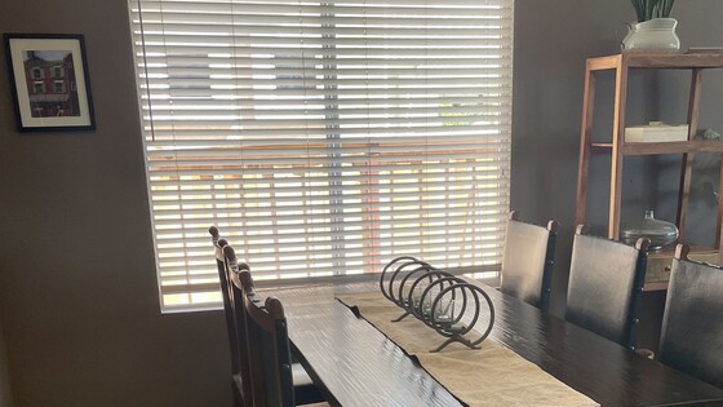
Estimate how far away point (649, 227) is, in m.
3.225
